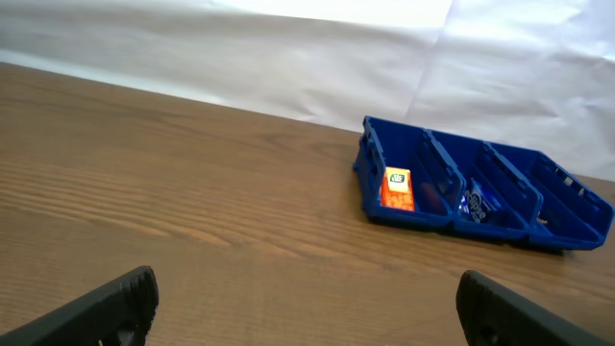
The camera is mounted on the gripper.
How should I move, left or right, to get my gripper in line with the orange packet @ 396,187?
That's right.
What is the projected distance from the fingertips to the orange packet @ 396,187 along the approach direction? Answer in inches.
Looks like 10.9 inches.
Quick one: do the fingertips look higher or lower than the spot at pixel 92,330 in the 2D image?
The fingertips are higher in the 2D image.
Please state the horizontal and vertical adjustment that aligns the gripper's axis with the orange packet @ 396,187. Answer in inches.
Go 4.0 inches to the right and 4.5 inches down.
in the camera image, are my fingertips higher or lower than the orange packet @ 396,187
The fingertips are lower in the camera image.
